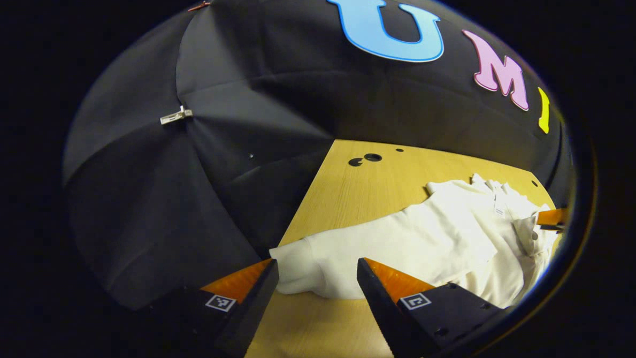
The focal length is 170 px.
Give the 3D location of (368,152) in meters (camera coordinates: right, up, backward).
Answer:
(0.162, 0.096, -0.524)

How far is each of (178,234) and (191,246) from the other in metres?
0.057

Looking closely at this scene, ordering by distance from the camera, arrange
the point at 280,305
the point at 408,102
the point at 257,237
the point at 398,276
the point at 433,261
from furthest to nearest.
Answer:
the point at 257,237 > the point at 408,102 > the point at 433,261 > the point at 280,305 > the point at 398,276

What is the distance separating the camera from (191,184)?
1.285 ft

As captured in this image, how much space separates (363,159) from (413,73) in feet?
1.100

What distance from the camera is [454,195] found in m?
0.287

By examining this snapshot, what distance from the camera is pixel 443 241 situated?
0.683 ft

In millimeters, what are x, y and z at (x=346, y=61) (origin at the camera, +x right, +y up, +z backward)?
(77, 360, -354)

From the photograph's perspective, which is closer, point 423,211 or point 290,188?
point 423,211

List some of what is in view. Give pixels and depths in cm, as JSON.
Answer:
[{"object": "wooden counter", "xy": [343, 187], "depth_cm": 37.3}]

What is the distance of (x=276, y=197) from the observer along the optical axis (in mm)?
585

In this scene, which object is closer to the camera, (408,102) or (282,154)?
(408,102)

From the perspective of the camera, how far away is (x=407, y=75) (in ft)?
1.116

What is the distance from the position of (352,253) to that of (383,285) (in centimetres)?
14.1

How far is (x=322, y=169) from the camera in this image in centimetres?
45.3

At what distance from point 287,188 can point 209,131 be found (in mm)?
345

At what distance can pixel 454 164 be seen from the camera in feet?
1.443

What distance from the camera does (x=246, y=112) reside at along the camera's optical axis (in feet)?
1.507
